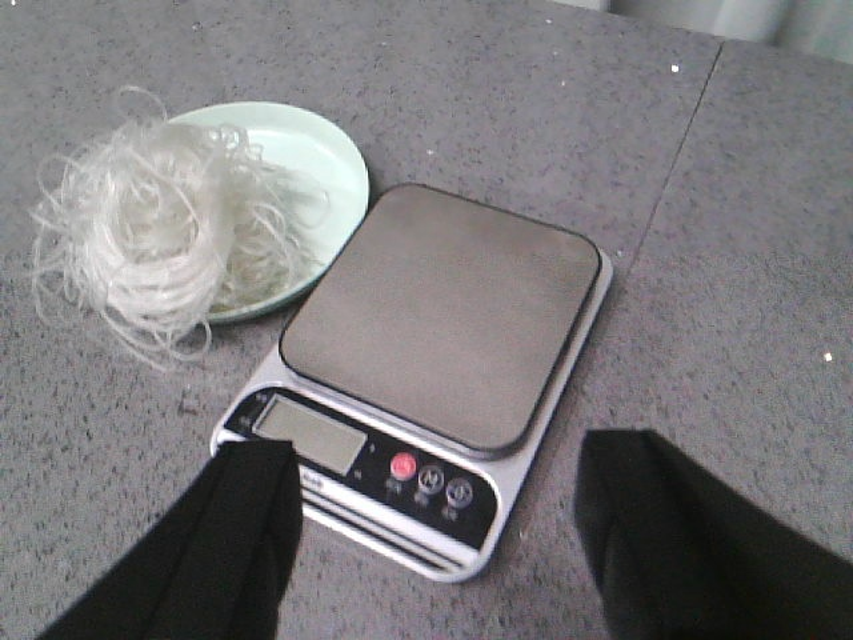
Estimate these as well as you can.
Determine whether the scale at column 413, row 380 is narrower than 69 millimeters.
Nope.

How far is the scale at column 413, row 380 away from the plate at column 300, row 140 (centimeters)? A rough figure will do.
approx 22 centimeters

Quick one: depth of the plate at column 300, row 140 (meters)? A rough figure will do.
0.46 meters or so.

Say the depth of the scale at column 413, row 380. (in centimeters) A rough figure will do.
The depth is 32 centimeters.

